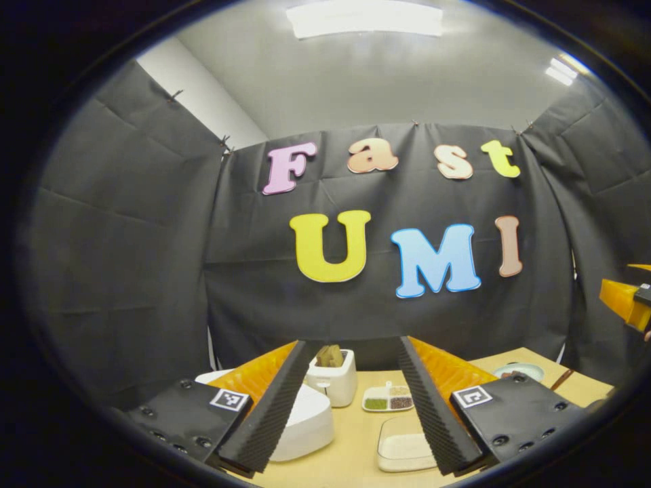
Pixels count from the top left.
From the camera, pixel column 370, row 95 is more distant than pixel column 239, row 233 by 0.88 meters.
Of the two, pixel column 364, row 83 and pixel column 339, row 130, the one nearest the camera is pixel column 339, row 130.
Pixel column 473, row 362 lies at roughly 0.64 meters from the camera.
The offset in depth of pixel column 308, row 127 relative to pixel column 426, row 92 is 1.11 meters.
